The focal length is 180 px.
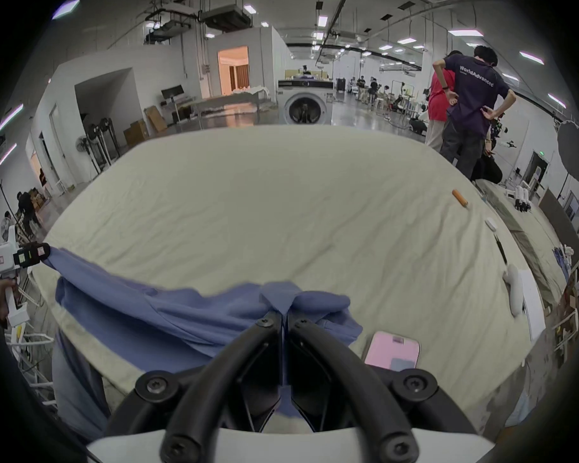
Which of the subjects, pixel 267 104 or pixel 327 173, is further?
pixel 267 104

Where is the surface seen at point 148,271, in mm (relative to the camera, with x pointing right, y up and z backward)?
(-266, -74, -268)

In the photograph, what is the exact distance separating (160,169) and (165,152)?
9.52 inches

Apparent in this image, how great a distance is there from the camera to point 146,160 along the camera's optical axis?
662 millimetres

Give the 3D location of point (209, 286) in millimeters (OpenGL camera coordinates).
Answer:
(-124, -86, -256)

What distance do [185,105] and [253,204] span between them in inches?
82.12

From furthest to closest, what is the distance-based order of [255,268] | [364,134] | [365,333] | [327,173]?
[364,134] → [327,173] → [255,268] → [365,333]

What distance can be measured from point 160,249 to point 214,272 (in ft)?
0.47

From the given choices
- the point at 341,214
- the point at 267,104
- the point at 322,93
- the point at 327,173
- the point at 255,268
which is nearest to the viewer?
the point at 255,268

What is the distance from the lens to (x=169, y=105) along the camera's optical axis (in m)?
3.89

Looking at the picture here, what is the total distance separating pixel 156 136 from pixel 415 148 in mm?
5506

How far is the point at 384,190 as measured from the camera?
16.65 inches

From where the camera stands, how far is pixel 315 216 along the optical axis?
14.08 inches

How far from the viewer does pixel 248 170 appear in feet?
1.62

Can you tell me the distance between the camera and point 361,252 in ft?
0.97

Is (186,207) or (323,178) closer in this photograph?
(186,207)

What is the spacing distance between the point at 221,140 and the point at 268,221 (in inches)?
23.67

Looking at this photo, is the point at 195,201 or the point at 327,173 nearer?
the point at 195,201

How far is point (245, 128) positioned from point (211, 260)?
0.82 m

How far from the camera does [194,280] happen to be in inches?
10.30

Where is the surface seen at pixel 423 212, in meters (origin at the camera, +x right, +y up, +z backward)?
(0.329, 0.046, -0.365)

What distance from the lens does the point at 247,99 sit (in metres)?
1.55

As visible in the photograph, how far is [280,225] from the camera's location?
1.120ft
